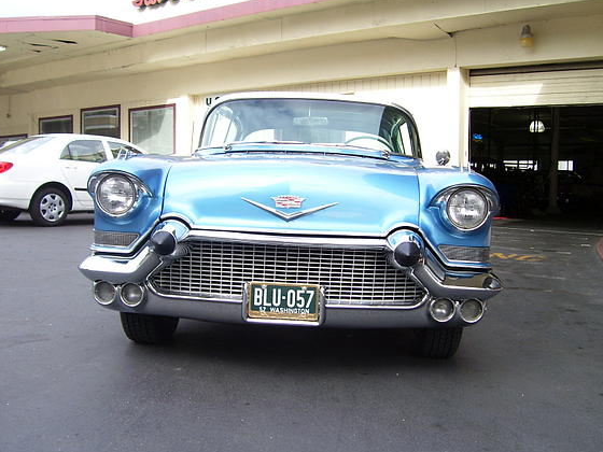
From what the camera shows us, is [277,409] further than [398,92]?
No

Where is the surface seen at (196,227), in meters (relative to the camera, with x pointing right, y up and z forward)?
(-0.50, -0.01, 3.11)

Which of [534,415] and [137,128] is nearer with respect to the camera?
[534,415]

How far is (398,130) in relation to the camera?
15.5 feet

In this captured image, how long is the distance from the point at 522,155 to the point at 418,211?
2986cm

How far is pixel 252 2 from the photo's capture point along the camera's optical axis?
13.3 m

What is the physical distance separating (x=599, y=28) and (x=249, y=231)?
10133 mm

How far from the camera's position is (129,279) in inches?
125

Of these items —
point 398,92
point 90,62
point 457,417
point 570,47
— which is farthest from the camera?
point 90,62

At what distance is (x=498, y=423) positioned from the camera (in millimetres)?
2753

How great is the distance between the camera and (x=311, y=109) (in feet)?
14.9

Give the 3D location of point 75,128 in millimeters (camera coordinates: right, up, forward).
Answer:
(-7062, 3051, 20522)

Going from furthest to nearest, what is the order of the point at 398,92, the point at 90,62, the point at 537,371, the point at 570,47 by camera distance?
the point at 90,62 → the point at 398,92 → the point at 570,47 → the point at 537,371

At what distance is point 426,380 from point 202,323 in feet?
5.40

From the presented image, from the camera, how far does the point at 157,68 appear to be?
17.4 metres

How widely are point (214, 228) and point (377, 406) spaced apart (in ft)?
3.63

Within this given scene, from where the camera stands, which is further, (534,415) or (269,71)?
(269,71)

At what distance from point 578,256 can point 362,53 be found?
7237 mm

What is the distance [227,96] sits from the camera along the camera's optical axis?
4724 millimetres

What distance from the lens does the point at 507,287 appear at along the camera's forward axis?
6.00 meters

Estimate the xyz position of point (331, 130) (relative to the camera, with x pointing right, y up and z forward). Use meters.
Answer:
(0.20, 0.65, 4.47)

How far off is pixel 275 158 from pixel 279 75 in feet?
39.9

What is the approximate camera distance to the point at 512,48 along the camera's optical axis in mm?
11986
